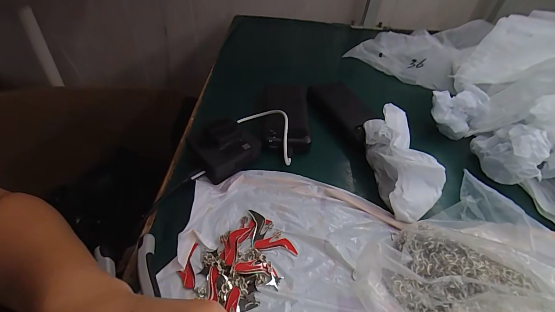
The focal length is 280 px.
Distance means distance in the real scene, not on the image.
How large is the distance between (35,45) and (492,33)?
1.121 metres

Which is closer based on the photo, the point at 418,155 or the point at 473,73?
the point at 418,155

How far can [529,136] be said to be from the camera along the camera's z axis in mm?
340

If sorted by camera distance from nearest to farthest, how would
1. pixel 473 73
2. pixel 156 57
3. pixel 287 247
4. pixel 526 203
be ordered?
pixel 287 247 < pixel 526 203 < pixel 473 73 < pixel 156 57

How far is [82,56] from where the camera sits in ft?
2.936

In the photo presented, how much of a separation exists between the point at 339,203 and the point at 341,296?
0.353 ft

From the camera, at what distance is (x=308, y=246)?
1.021ft

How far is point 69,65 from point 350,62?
851 millimetres

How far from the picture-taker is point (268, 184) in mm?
361

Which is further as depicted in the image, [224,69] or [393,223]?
[224,69]

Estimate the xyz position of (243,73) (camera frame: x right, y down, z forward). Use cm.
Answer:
(-10.1, -24.5, 84.4)

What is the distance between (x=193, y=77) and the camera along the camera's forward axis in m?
1.026

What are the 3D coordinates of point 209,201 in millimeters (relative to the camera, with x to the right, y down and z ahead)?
(-77, 52, 321)

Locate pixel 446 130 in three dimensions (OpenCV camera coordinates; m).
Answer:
(0.275, -0.041, 0.461)

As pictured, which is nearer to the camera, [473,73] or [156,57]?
[473,73]

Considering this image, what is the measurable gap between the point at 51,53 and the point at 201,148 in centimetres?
82.5

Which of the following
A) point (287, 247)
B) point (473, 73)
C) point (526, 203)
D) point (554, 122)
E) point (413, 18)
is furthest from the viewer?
point (413, 18)

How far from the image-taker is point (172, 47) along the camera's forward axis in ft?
3.251

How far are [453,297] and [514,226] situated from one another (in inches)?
5.55

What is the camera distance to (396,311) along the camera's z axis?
0.266 metres

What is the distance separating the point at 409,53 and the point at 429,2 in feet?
1.187

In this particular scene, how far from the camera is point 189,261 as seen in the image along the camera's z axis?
0.953 ft

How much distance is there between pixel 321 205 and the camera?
0.344 meters
